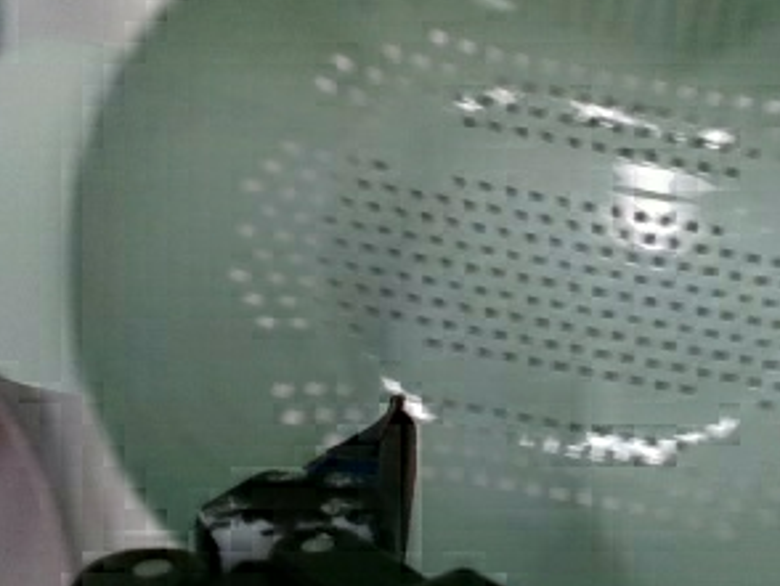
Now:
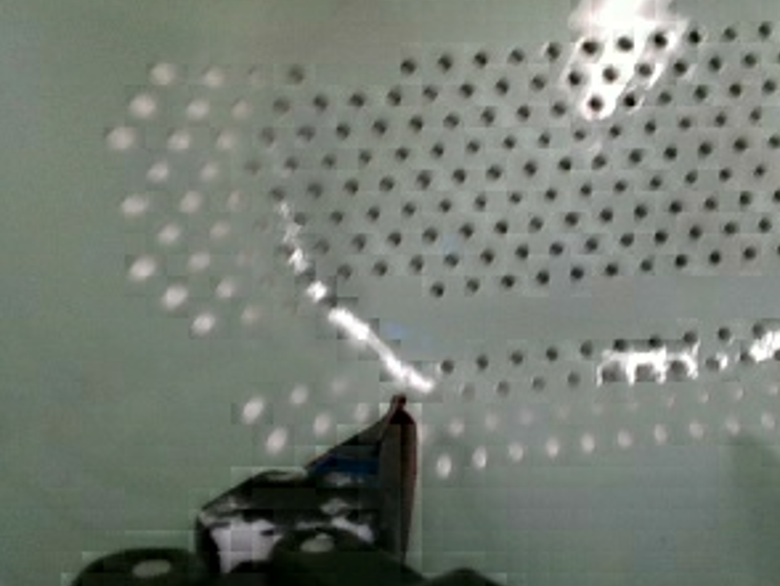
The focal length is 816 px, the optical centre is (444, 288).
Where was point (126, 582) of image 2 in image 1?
on the gripper
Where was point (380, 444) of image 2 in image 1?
on the gripper
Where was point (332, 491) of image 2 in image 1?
on the gripper
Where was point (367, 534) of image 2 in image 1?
on the gripper
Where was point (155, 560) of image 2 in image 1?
on the gripper
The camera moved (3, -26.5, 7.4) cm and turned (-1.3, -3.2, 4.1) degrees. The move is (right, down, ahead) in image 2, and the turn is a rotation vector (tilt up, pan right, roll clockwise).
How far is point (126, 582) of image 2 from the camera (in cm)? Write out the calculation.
Match in image 1: it moves with the camera, so can't triangulate
Depth ≈ 9.4 cm
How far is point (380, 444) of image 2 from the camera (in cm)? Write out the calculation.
Match in image 1: it moves with the camera, so can't triangulate
Depth ≈ 13.8 cm
